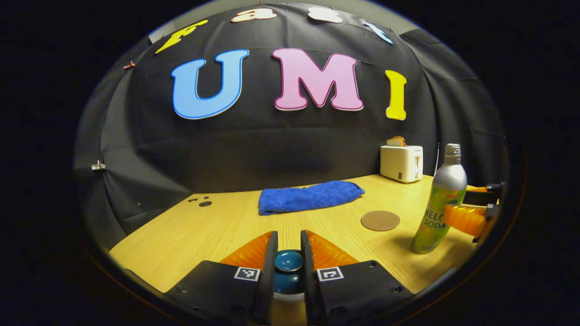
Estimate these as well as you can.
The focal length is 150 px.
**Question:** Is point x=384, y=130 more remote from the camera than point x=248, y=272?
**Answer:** yes

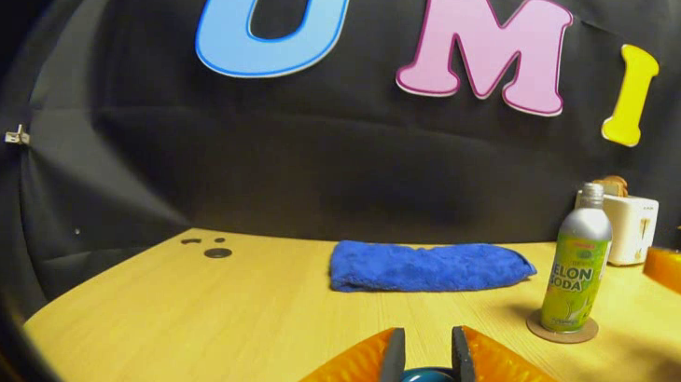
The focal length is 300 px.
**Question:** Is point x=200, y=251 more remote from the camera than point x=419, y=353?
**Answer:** yes

